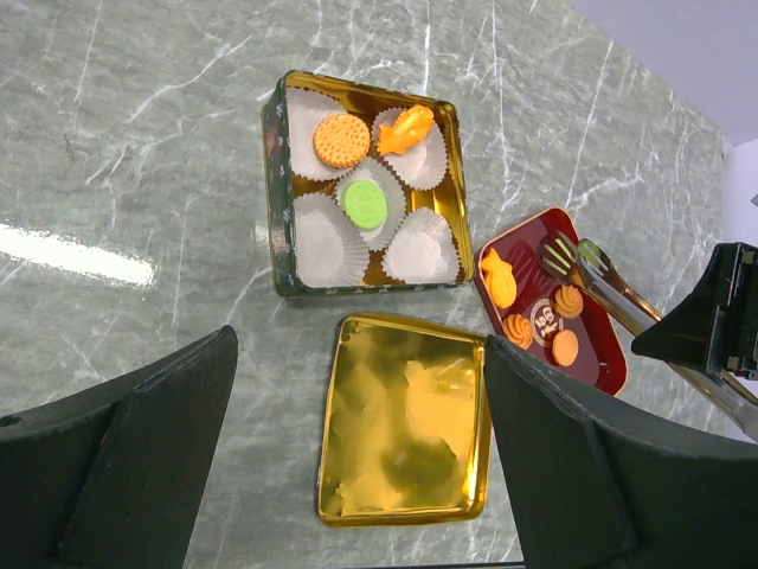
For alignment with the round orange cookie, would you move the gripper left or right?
Left

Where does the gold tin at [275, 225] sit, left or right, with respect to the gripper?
Left

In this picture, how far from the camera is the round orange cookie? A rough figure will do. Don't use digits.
Forty centimetres

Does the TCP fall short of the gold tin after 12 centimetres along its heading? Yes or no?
Yes

